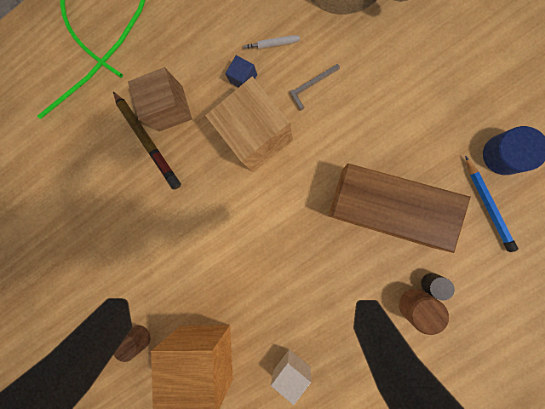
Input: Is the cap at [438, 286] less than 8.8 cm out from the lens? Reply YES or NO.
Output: NO
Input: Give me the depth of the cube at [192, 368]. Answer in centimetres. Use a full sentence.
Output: The cube at [192, 368] appears at a camera distance of 20.3 cm.
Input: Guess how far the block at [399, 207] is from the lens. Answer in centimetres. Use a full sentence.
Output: The range from the camera to the block at [399, 207] is 20.2 cm.
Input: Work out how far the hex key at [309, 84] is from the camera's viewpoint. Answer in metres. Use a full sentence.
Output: Seen from the camera, the hex key at [309, 84] lies at a depth of 0.247 m.
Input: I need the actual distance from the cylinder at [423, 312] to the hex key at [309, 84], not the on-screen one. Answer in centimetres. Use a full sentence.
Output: The distance separating the cylinder at [423, 312] and the hex key at [309, 84] is roughly 21.1 cm.
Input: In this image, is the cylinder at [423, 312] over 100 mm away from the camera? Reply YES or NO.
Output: YES
